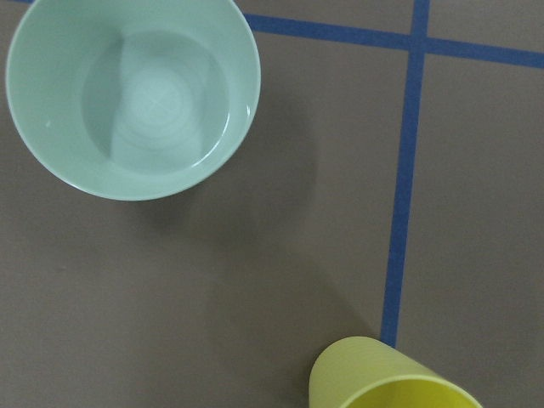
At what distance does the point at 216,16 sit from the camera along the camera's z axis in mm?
207

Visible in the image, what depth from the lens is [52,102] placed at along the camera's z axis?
204 millimetres

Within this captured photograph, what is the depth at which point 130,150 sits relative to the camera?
0.23m

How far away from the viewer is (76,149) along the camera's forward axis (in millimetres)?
209

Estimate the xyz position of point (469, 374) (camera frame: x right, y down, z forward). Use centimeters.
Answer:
(11.9, 10.2, 23.8)

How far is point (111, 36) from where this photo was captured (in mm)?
221

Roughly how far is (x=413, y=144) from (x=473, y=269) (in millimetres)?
85

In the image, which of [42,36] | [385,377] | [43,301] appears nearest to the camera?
[385,377]

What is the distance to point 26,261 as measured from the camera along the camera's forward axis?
0.22 m

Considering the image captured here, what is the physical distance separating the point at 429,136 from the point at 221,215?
0.13 m

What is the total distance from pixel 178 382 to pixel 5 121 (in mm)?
179

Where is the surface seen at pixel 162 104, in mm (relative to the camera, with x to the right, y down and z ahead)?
(-63, -59, 228)

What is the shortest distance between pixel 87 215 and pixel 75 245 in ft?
0.06

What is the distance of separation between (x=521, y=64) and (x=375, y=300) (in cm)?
17.1

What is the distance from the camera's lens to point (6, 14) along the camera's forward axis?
0.23 m

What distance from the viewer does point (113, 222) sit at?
22.7 cm

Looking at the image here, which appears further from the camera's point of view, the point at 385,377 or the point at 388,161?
the point at 388,161

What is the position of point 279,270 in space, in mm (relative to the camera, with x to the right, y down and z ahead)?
(4, 38, 232)

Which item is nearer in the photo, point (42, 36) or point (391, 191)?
point (42, 36)

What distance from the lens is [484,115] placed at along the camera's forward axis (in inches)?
9.48

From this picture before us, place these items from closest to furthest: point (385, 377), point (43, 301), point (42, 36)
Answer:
point (385, 377)
point (42, 36)
point (43, 301)

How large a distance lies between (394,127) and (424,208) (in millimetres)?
52
